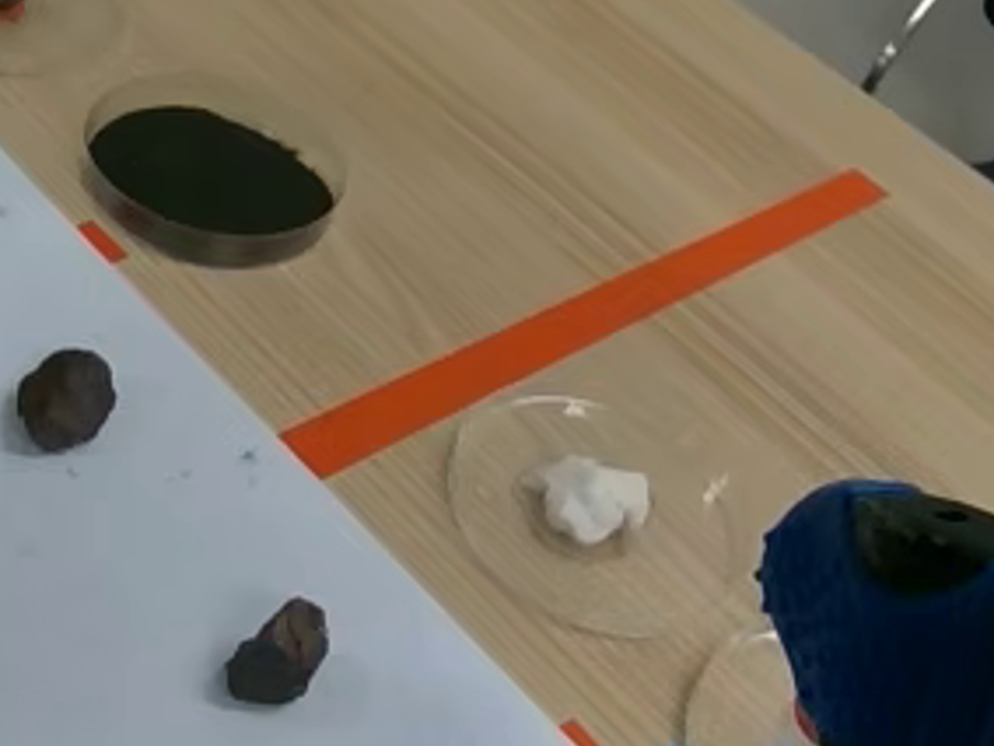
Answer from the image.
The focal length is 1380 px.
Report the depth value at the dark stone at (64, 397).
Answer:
approx. 362mm
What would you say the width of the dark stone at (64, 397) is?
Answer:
approx. 25mm
